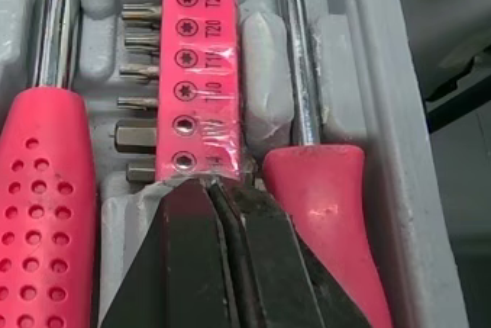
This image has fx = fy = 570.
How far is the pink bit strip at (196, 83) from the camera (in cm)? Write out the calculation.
Physical span ≈ 1.6 cm
Endpoints: (158, 83), (239, 83)
Span in pixels = 239 - 158 = 81 px
Distance from the camera = focal length * physical span / span in pixels = 570 * 1.6 / 81 = 11.3 cm
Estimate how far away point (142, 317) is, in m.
0.067
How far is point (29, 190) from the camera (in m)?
0.100
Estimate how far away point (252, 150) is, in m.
0.112
